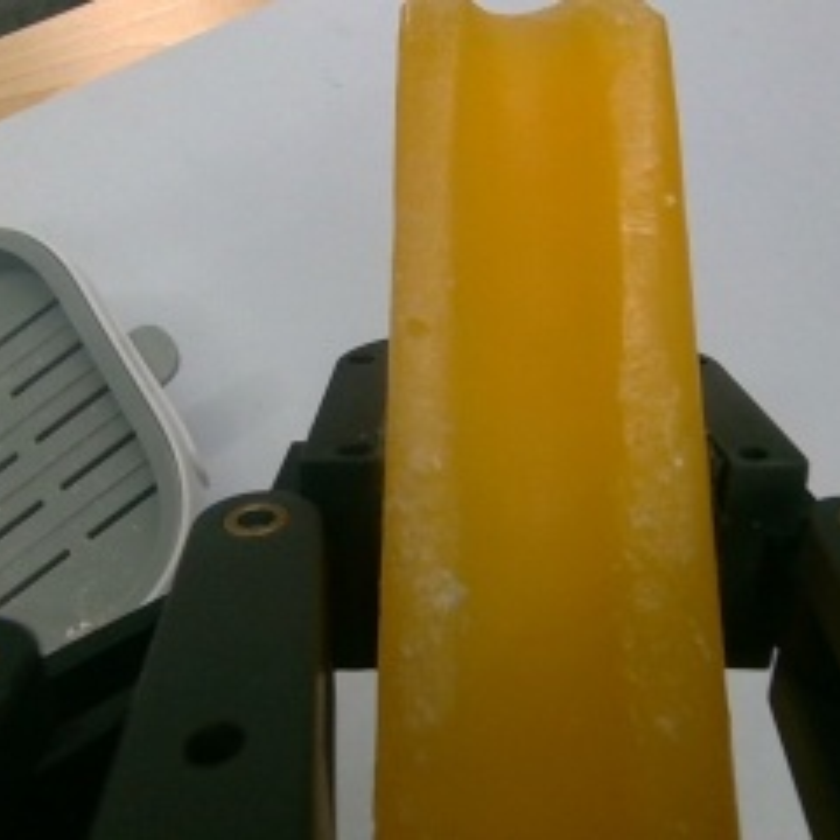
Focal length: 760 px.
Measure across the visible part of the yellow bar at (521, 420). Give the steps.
Physical size ≈ 3.2 cm
Edge pixels: (390, 420), (701, 420)
Size in the image = 701 - 390 = 311 px
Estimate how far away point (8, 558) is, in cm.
20.2
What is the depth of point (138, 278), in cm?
26.5
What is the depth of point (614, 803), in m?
0.067
